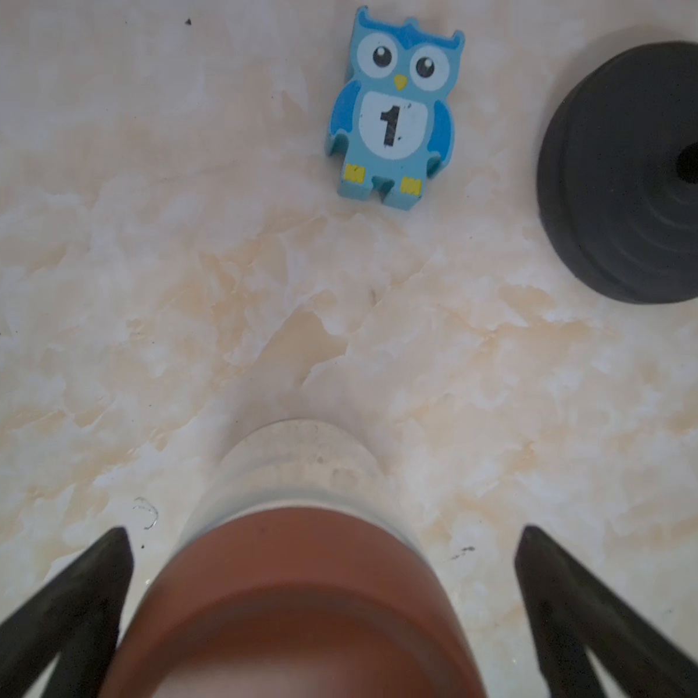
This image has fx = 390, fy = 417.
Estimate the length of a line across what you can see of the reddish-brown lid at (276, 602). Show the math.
True size ≈ 6.4 cm
Edges: (141, 603), (448, 601)
Apparent size = √((448 - 141)² + (603 - 601)²) = 307 px
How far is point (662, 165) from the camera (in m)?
0.176
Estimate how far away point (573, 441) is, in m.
0.197
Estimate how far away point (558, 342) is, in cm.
19.4
